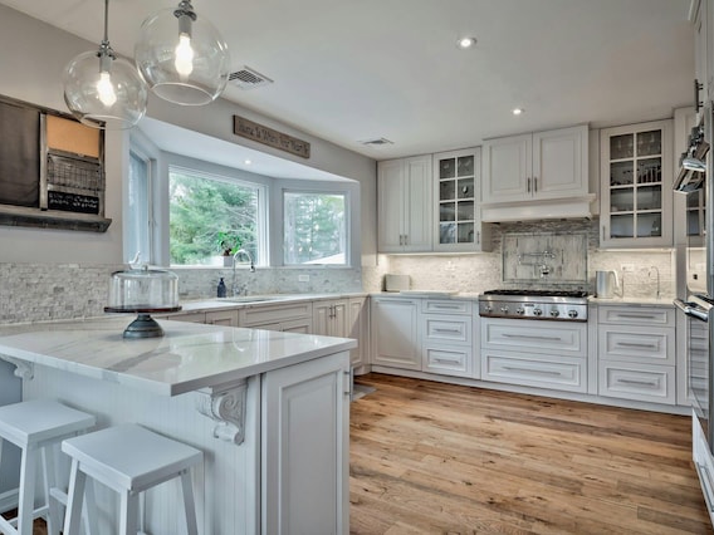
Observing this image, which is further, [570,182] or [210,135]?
[570,182]

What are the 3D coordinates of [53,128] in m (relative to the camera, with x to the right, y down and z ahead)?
(-1.53, -0.70, 2.22)

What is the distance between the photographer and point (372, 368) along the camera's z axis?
4933 mm

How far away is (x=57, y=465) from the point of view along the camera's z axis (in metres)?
1.98

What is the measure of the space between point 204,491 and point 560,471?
6.65ft

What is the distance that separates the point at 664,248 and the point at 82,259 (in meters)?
4.27

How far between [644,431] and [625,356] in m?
0.66

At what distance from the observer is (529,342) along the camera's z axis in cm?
407

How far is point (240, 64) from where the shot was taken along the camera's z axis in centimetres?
271

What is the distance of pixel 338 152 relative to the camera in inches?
180

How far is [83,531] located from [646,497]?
2.61m

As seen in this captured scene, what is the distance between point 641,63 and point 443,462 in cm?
267

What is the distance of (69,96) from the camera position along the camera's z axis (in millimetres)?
1599

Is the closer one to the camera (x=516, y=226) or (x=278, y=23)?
(x=278, y=23)

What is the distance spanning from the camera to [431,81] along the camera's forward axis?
9.86 feet

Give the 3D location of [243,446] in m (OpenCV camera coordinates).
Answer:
(-0.34, 0.54, 1.35)

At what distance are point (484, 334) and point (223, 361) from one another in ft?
11.0

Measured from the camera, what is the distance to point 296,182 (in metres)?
4.83

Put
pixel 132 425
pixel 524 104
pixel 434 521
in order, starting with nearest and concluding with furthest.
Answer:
1. pixel 132 425
2. pixel 434 521
3. pixel 524 104

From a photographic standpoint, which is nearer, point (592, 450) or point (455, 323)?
point (592, 450)

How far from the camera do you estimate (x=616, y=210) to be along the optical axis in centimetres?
402

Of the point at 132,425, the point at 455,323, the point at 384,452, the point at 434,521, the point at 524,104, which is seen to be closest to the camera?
the point at 132,425

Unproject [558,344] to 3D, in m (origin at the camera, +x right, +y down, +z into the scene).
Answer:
(1.72, 0.66, 3.94)
